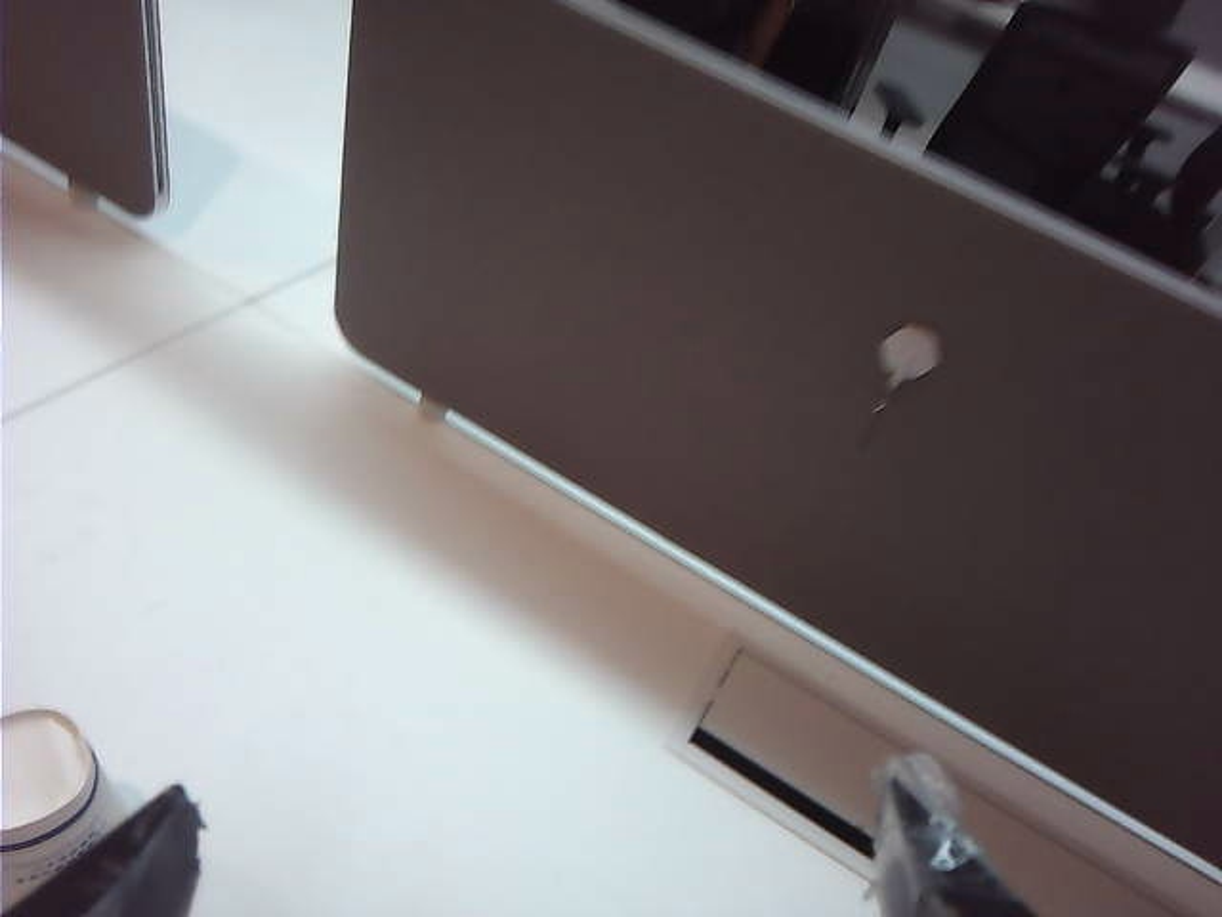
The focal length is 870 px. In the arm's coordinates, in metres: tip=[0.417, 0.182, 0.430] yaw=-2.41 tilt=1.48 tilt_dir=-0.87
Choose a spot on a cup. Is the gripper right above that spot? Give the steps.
Cup: pixel (39, 780)
Where the gripper would land: below the image
Error right in the image ≈ -0.164 m
Error up in the image ≈ 0.146 m
Image right, in the arm's axes = (cos(yaw), sin(yaw)) = (cos(-2.41), sin(-2.41)) = (-0.744, -0.668)
Image up, in the arm's axes = (-sin(yaw), cos(yaw)) = (0.668, -0.744)
Move = error right * image right + error up * image up = -0.164 * (-0.744, -0.668) + 0.146 * (0.668, -0.744) = (0.220, 0.001) m
New position = tip + move = (0.417, 0.182) + (0.220, 0.001) = (0.637, 0.183) m
Distance to move = sqrt(0.220^2 + 0.001^2) = 0.220 m
Lined up (within 0.02 m)? 0.220 >= 0.02, so no
